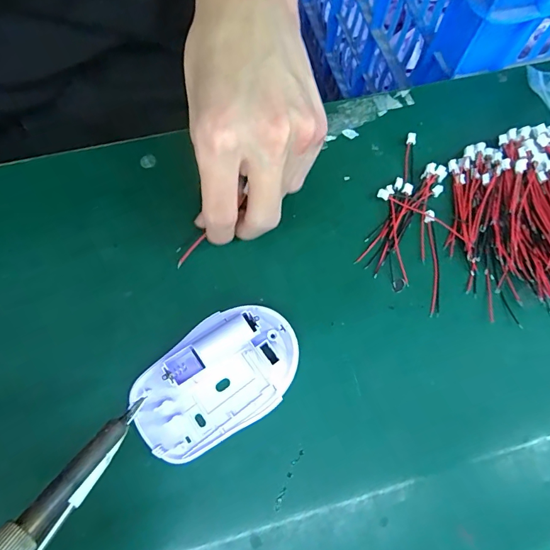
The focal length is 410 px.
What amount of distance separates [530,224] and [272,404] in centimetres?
19.6

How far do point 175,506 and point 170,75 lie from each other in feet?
0.976

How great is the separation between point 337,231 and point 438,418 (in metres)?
0.127

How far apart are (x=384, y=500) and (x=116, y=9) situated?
352 mm

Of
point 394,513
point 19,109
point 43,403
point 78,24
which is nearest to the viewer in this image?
point 394,513

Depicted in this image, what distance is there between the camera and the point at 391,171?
0.280 m

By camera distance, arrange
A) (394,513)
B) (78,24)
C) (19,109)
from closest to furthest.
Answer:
(394,513) → (78,24) → (19,109)

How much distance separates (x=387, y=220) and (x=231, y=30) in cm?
14.4

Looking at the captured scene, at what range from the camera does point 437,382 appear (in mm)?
237

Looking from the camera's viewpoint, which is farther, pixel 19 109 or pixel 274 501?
pixel 19 109

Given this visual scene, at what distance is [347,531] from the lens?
0.212 metres

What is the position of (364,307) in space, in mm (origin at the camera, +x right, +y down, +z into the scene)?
(55, 20, 250)

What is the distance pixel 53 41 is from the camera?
28.9 centimetres

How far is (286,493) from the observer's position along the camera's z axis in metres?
0.216

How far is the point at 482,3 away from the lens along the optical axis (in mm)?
273

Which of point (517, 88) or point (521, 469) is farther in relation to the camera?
point (517, 88)

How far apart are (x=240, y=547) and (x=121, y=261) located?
17.6 cm

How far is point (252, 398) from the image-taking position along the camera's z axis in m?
0.231

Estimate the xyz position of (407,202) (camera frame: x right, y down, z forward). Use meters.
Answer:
(0.088, -0.048, 0.268)

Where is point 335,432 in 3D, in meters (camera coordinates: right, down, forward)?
(0.034, 0.088, 0.227)

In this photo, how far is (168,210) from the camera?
0.885 ft

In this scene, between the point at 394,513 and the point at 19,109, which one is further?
the point at 19,109

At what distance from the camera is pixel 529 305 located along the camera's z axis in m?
0.248
